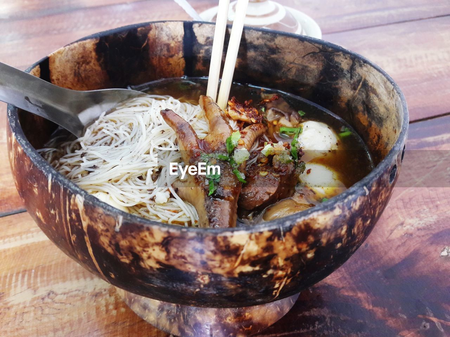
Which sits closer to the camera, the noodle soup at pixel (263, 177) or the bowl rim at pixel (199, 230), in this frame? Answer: bowl rim
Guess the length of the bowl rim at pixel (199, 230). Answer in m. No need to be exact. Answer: 0.12
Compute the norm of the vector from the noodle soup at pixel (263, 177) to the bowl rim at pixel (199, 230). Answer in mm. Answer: 71
